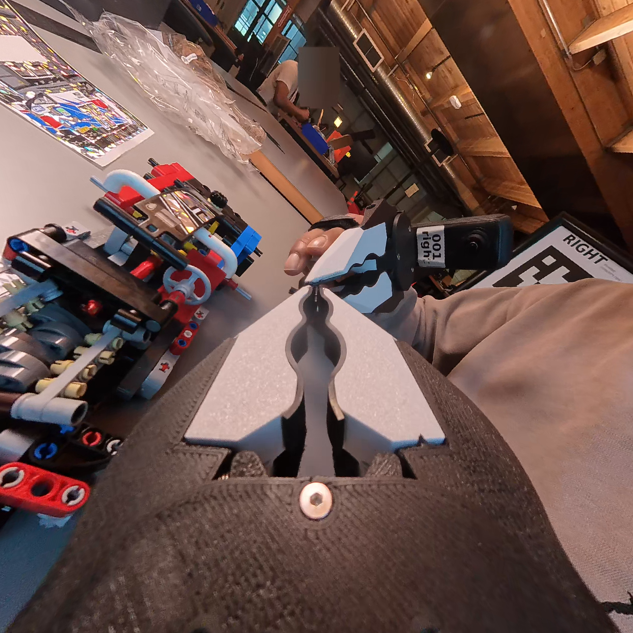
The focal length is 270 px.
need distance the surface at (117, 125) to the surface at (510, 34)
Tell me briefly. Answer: Around 429.8 cm.
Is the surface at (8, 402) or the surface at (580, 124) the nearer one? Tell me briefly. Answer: It's the surface at (8, 402).
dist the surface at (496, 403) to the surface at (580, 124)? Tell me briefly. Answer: About 447.8 cm, straight-line.
